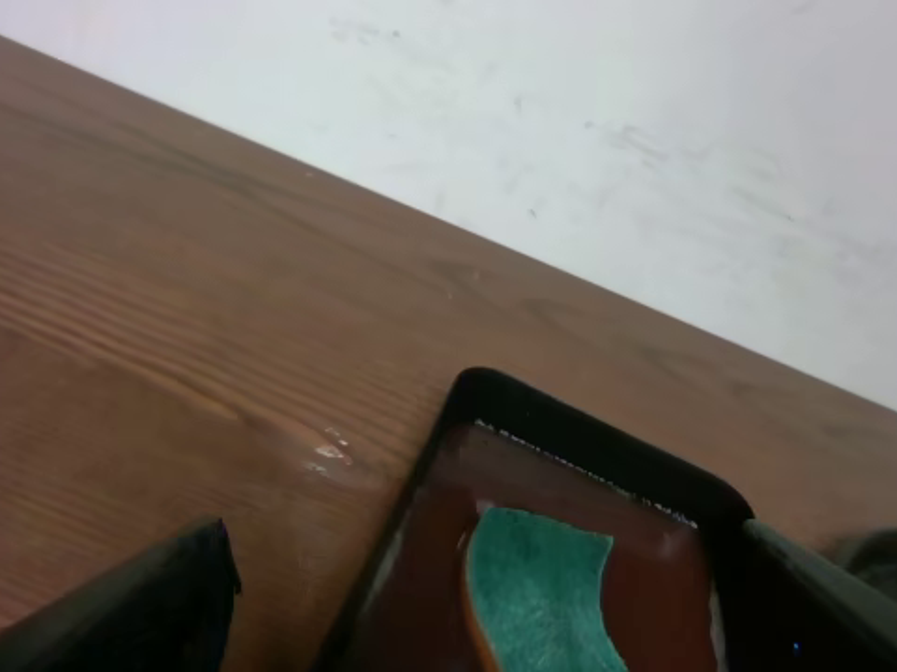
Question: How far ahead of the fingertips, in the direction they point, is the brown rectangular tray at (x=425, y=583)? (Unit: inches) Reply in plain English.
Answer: About 4.9 inches, forward only.

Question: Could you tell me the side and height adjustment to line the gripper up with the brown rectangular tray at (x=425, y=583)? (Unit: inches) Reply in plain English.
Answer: Move 1.0 inches left and 5.8 inches down to align with the brown rectangular tray at (x=425, y=583).

